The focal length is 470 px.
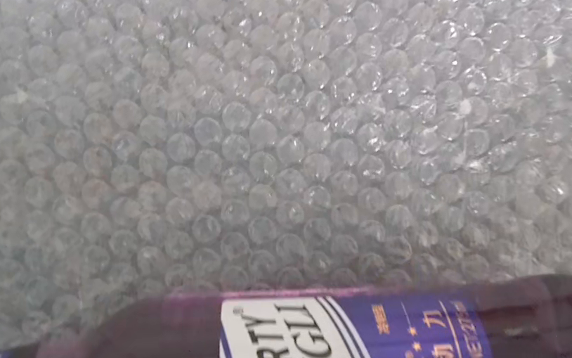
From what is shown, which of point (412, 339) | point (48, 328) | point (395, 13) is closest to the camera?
point (412, 339)

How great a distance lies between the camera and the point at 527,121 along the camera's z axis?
0.173 metres

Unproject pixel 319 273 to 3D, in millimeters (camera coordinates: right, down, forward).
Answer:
(12, 31, 161)

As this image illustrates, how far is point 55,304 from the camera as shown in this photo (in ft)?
0.513

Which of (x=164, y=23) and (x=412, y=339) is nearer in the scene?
(x=412, y=339)

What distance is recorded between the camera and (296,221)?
0.536 feet

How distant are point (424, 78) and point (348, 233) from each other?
0.193 feet

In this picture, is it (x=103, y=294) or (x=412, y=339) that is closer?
(x=412, y=339)

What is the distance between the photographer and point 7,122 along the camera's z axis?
16.7 cm

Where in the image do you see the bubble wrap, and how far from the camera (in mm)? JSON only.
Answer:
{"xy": [242, 90], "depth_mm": 171}

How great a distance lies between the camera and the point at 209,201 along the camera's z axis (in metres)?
0.164

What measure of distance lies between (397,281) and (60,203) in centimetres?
11.8

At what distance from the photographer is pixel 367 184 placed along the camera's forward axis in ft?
0.549

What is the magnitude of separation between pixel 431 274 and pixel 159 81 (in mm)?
114

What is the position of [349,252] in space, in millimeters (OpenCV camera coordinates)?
(22, 25, 162)

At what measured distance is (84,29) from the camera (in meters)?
0.173

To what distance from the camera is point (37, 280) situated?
158mm

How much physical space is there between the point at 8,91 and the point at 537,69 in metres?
0.188
